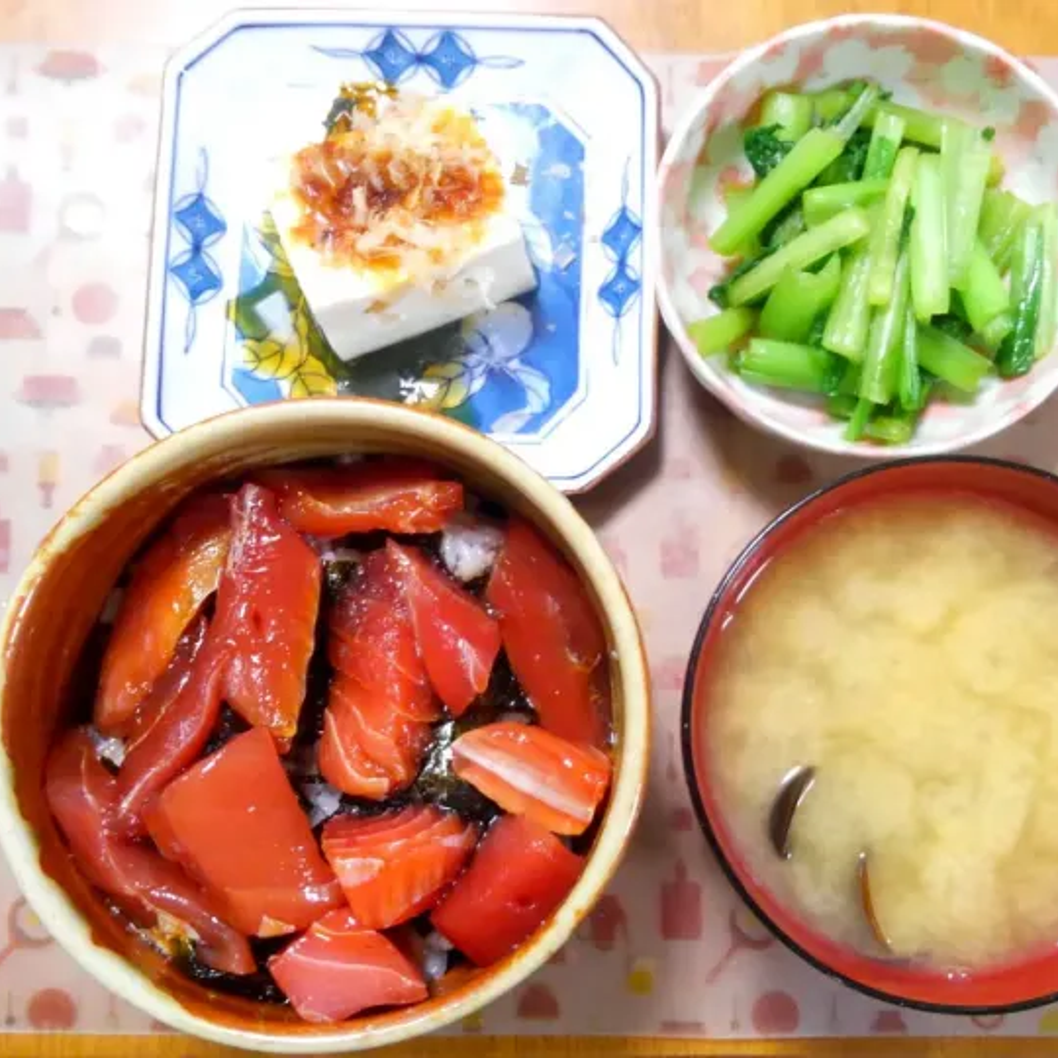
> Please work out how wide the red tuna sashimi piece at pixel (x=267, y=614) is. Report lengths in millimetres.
About 21 mm
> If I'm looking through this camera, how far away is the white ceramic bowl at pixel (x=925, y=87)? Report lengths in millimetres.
About 454 mm
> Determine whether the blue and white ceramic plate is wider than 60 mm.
Yes
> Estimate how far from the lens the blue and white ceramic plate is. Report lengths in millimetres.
About 445 mm
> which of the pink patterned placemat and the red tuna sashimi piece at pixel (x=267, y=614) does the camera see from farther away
The pink patterned placemat
